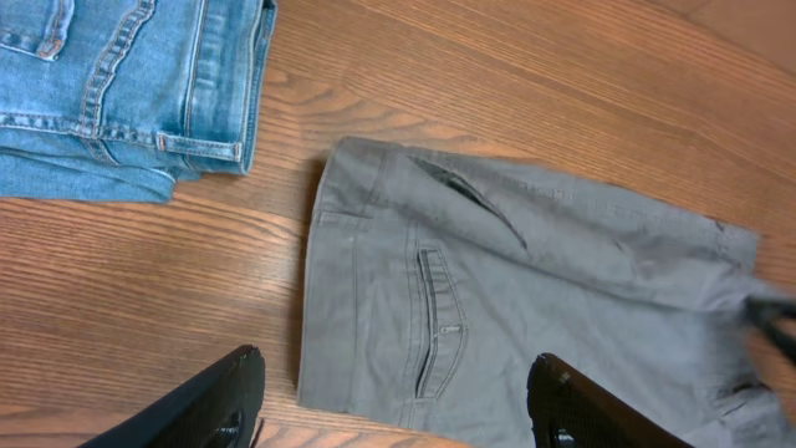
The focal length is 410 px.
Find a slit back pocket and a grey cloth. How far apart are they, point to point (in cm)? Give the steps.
Slit back pocket: pixel (445, 329), depth ~ 34.3 cm
Grey cloth: pixel (490, 261), depth ~ 37.2 cm
Gap in the image plane ~ 7.0 cm
Depth gap = 37.2 - 34.3 = 2.9 cm
Straight-line distance = sqrt(gap in the image plane**2 + depth gap**2) = sqrt(7.0**2 + 2.9**2) = 7.6 cm
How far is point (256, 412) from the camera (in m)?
0.092
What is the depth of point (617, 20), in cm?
48.8
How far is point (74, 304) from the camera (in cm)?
28.0
